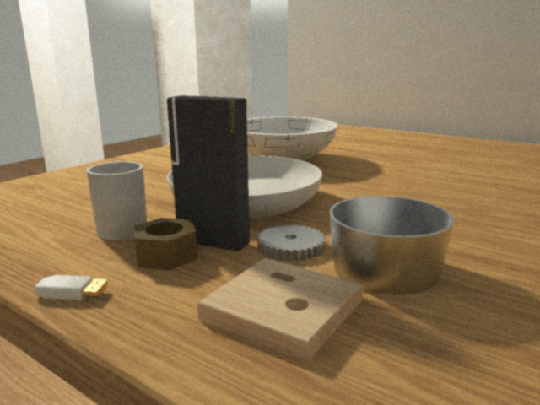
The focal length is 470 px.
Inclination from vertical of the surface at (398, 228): 7 degrees
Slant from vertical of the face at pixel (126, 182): 0 degrees
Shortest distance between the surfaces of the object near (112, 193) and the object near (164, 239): 2.7 cm
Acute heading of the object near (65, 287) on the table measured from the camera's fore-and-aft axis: 84 degrees
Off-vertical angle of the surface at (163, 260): 0 degrees
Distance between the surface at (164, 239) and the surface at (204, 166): 5.6 cm
